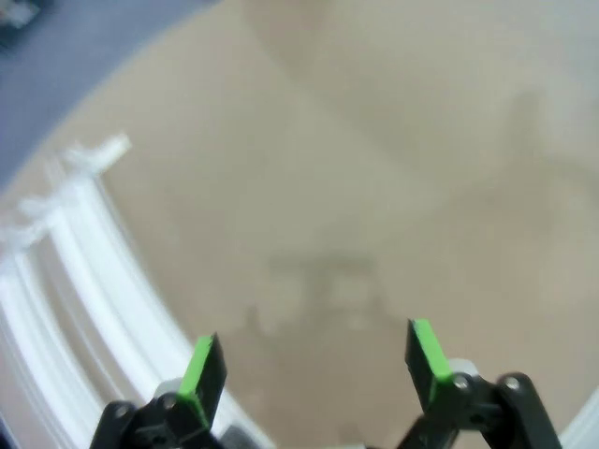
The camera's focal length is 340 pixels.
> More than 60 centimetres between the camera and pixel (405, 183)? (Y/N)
N
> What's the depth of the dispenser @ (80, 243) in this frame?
27.0 centimetres
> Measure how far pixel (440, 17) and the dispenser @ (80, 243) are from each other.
43.4 centimetres
